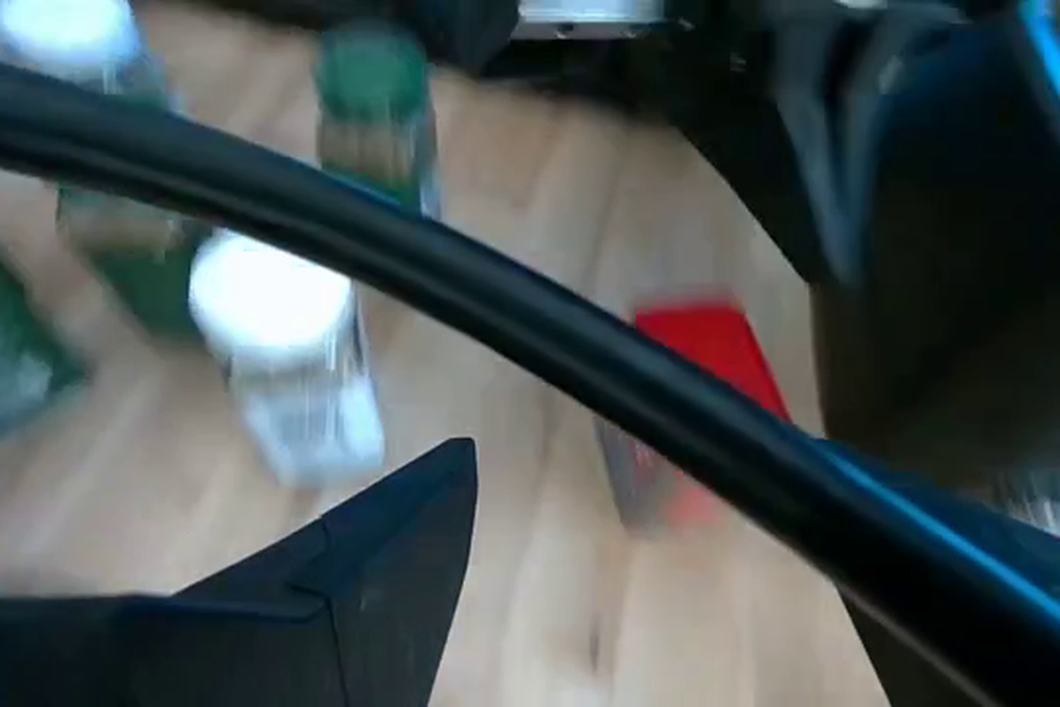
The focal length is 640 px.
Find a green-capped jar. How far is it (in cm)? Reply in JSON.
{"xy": [379, 134], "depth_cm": 25.8}
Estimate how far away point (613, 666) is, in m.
0.24
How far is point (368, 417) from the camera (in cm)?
23.6
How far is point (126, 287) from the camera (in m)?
0.25
